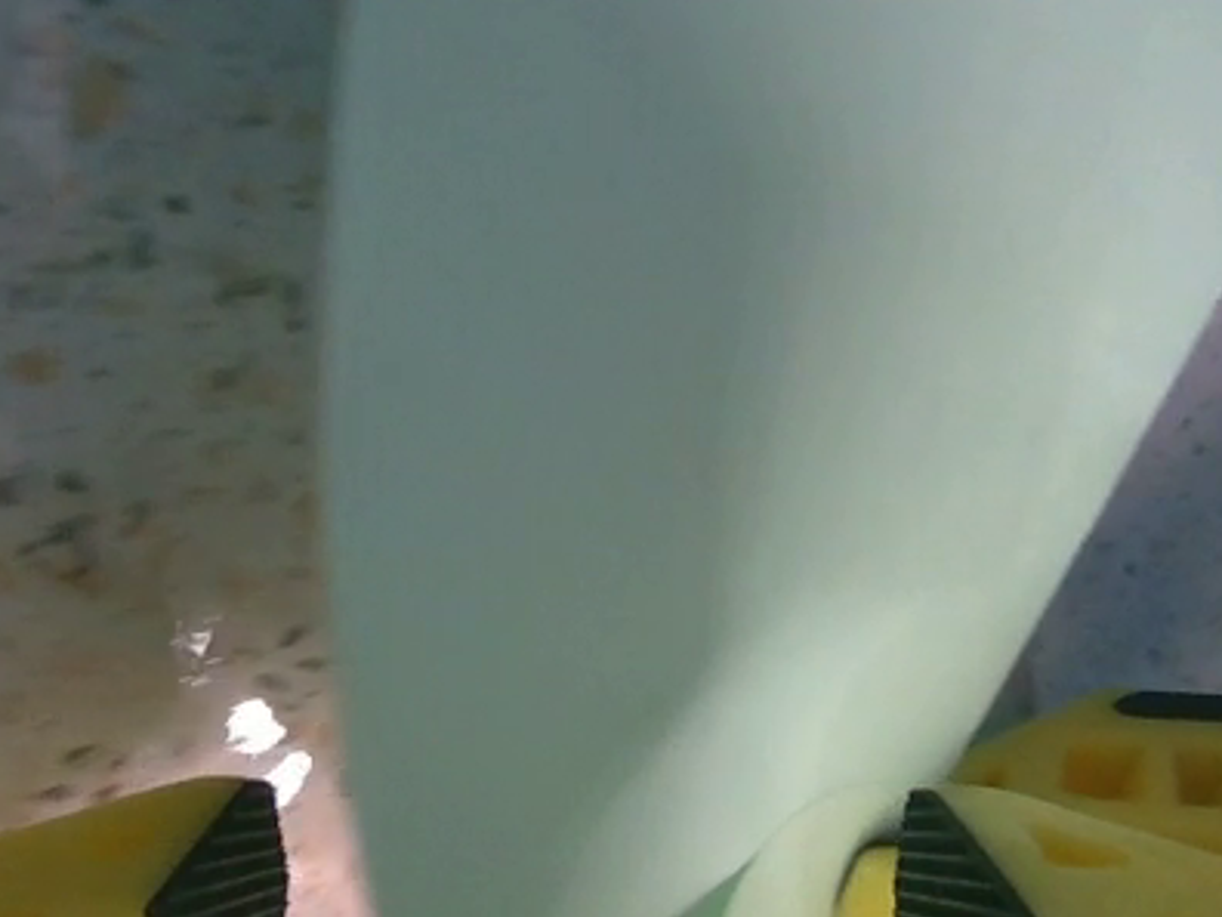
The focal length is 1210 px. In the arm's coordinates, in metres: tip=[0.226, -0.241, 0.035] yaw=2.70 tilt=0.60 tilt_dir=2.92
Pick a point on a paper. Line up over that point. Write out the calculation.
Paper: at (831, 103)
Spot straight below the gripper: (418, 659)
Gap right in the image ≈ 0.048 m
Gap up in the image ≈ 0.050 m
Image right, in the arm's axes = (cos(yaw), sin(yaw)) = (cos(2.70), sin(2.70)) = (-0.904, 0.427)
Image up, in the arm's axes = (-sin(yaw), cos(yaw)) = (-0.427, -0.904)
Move = gap right × image right + gap up × image up = 0.048 × (-0.904, 0.427) + 0.050 × (-0.427, -0.904) = (-0.065, -0.025) m
Target = tip + move = (0.226, -0.241) + (-0.065, -0.025) = (0.161, -0.266) m
Distance to move = √((-0.065)² + (-0.025)²) = 0.070 m
Lined up before moving (within 0.02 m)? 0.070 ≥ 0.02, so no
